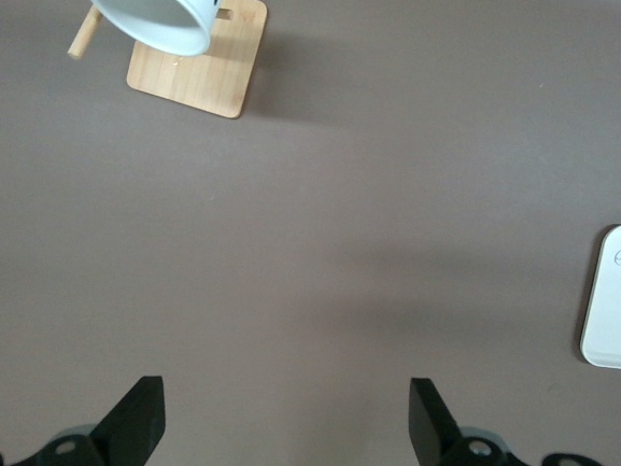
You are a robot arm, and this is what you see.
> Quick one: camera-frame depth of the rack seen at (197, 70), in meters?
around 0.575 meters
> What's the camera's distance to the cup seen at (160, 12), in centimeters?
around 35.1 centimeters
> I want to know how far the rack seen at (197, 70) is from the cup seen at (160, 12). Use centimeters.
around 22.8 centimeters
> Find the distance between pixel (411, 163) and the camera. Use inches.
around 23.6 inches
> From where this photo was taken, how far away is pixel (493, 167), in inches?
around 23.7 inches
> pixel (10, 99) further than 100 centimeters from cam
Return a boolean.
false
